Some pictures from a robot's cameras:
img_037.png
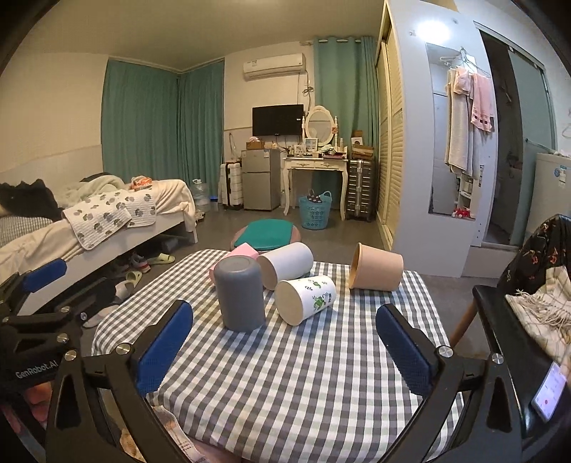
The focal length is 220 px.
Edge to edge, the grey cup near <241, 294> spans seven centimetres.
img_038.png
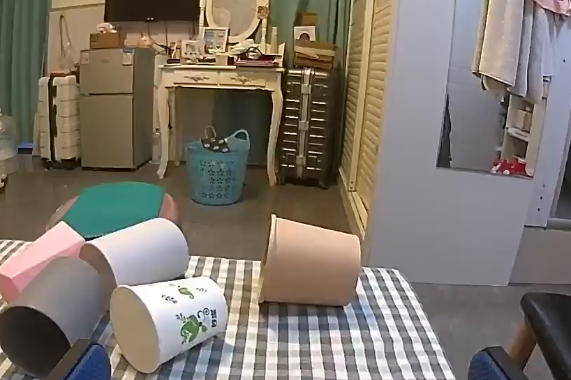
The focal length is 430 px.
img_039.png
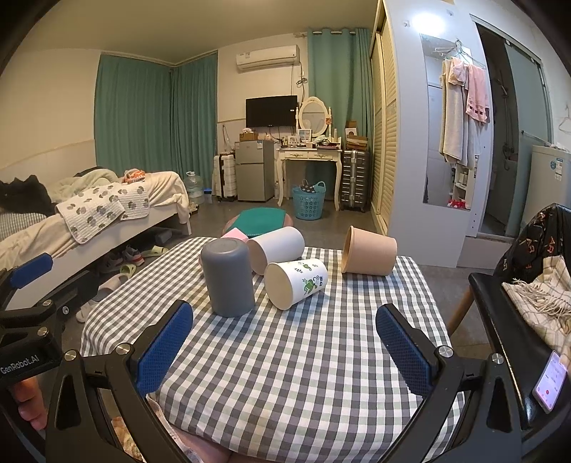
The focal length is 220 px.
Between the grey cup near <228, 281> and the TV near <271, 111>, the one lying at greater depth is the TV.
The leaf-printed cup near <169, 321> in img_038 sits thirty centimetres from the camera.
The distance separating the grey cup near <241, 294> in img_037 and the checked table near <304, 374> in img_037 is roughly thirteen centimetres.
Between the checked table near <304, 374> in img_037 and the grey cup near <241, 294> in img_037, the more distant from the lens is the grey cup.
